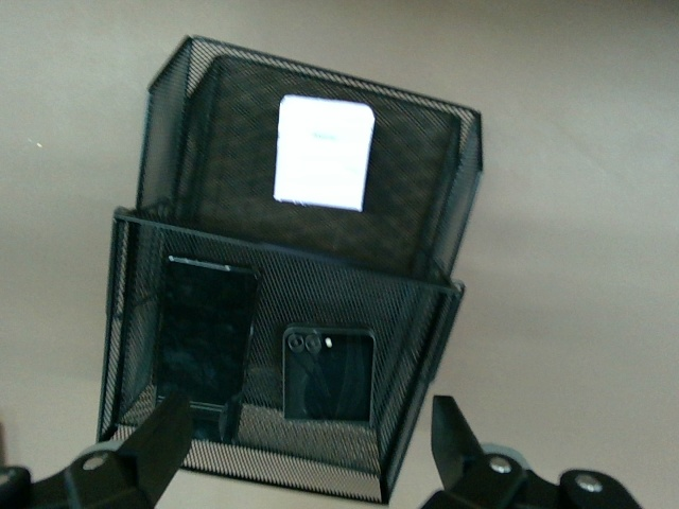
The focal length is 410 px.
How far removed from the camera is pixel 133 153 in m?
0.412

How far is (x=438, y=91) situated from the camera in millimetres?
400

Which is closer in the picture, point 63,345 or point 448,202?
point 448,202

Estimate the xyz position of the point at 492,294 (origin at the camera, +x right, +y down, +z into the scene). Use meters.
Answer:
(0.166, 0.042, 0.453)

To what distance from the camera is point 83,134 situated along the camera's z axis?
0.407 meters

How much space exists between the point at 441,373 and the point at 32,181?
0.488m

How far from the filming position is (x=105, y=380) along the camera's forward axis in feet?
1.030

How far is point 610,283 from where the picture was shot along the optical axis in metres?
0.451

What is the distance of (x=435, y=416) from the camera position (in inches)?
5.59

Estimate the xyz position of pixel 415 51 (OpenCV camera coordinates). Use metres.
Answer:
(0.070, -0.196, 0.391)

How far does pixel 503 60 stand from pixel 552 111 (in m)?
0.071

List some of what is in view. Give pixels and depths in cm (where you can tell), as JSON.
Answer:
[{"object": "lavender phone", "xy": [324, 155], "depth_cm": 33.5}, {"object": "slim phone", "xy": [205, 329]}, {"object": "rack", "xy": [138, 306], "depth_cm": 34.4}, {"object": "squarish phone", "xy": [328, 373]}]

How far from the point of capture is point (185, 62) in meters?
0.318

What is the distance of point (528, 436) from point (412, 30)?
479 millimetres

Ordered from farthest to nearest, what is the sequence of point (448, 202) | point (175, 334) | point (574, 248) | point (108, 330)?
point (574, 248) > point (175, 334) > point (448, 202) > point (108, 330)

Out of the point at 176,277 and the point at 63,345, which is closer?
the point at 176,277

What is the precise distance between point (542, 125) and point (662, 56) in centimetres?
12.6

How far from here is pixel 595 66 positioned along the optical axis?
395 mm
